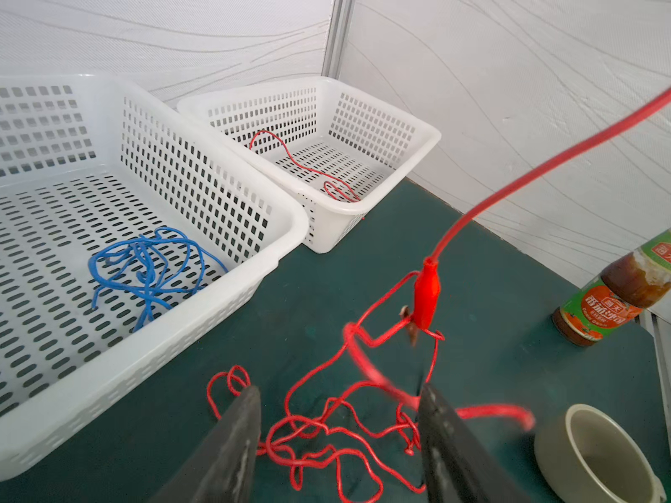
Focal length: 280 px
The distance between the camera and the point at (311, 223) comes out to 0.32 m.
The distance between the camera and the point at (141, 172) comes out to 0.35 m.
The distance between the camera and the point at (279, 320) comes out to 0.29 m.
